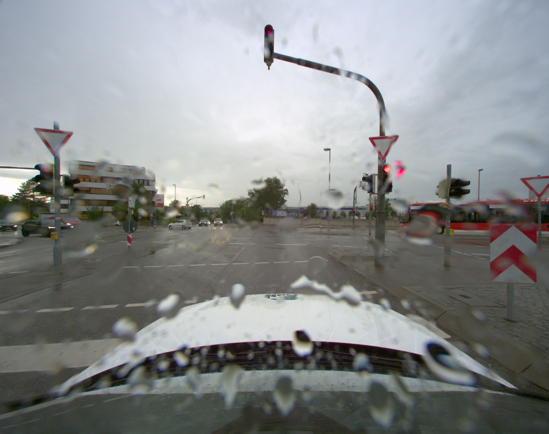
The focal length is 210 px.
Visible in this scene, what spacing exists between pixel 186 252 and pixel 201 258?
2.09 meters

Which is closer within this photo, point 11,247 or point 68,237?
point 11,247

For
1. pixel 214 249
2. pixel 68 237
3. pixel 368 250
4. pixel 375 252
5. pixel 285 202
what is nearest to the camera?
pixel 375 252

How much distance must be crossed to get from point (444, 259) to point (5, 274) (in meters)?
10.9

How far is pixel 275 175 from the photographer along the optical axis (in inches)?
1956

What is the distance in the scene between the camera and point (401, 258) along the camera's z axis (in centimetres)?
750

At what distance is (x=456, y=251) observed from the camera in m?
2.98

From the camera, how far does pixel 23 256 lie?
9.51 meters

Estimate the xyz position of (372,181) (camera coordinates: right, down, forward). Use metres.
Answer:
(2.89, -1.03, 6.27)

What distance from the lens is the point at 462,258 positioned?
2934 mm

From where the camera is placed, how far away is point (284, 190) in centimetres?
5056

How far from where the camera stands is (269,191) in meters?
46.9

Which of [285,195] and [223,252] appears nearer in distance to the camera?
[223,252]

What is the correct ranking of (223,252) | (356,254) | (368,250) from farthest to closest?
1. (223,252)
2. (368,250)
3. (356,254)

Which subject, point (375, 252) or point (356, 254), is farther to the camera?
point (356, 254)

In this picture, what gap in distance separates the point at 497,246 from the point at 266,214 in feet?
153

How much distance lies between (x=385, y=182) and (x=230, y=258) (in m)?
5.90

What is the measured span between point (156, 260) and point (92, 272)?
1866mm

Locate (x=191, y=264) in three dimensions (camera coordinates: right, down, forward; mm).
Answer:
(-2926, 1623, 6900)

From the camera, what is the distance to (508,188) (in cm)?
744

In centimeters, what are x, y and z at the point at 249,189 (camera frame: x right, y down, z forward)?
(-830, -731, 5858)

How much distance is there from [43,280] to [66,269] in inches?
46.0

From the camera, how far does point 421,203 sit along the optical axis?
771 inches
